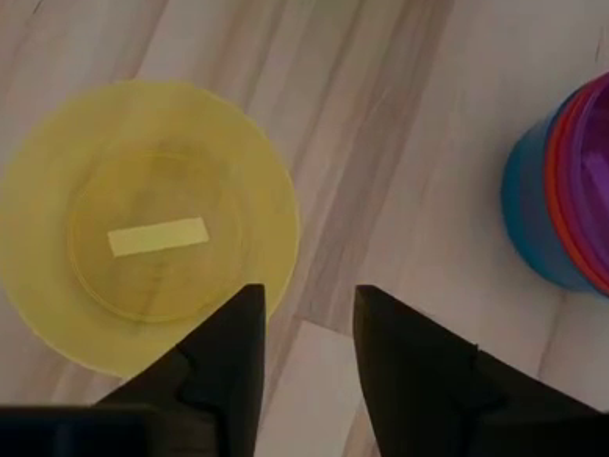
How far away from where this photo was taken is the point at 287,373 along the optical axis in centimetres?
24.2

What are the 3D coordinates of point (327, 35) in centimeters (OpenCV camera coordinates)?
(1.2, -10.1, 26.5)

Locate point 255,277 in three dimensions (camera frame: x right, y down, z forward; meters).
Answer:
(-0.024, 0.024, 0.242)

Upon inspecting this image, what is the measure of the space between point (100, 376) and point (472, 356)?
192 mm

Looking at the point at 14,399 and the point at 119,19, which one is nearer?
the point at 14,399

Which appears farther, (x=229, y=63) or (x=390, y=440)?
(x=229, y=63)

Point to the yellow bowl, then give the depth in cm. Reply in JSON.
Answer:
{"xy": [144, 221], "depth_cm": 23.1}

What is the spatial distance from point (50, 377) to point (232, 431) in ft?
0.604

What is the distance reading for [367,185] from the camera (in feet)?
0.861

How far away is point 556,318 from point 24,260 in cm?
26.7

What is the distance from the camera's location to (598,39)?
312mm

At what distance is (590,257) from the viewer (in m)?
0.230

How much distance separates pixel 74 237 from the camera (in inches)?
8.75

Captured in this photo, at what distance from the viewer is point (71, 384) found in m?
0.216

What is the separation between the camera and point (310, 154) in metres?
0.256

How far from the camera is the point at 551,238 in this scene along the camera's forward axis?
0.243 m

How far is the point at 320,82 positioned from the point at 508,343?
16.9 cm
